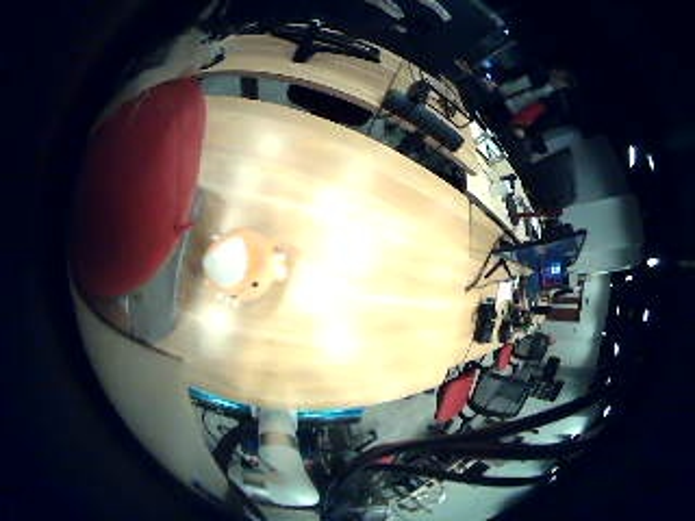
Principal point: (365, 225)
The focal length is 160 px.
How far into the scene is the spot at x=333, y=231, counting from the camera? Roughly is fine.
36 centimeters.
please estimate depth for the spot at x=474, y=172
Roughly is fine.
55 centimeters.
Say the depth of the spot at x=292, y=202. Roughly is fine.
33 centimeters.
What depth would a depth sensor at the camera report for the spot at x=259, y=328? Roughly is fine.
27 centimeters.
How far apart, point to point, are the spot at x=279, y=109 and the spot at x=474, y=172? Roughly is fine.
71 centimeters.
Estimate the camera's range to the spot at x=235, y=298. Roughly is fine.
20 centimeters.
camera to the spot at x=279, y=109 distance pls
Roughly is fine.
33 centimeters.
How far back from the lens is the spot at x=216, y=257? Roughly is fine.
18 centimeters.
